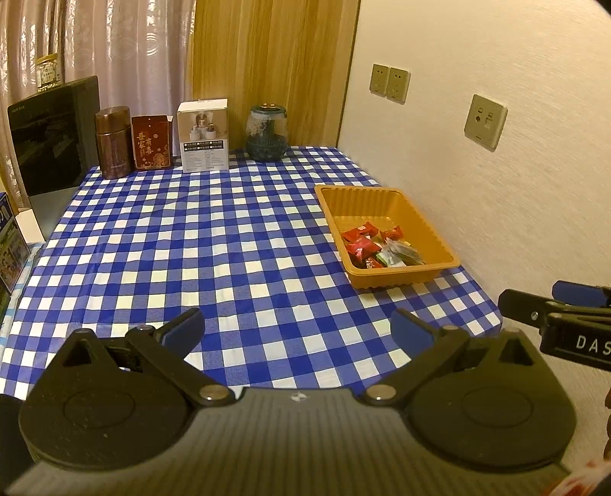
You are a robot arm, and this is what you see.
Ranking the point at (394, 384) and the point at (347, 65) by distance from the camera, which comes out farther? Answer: The point at (347, 65)
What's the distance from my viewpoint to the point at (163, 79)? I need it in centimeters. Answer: 131.8 cm
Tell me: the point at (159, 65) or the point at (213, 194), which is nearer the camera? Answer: The point at (213, 194)
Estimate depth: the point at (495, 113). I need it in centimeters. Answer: 39.1 cm
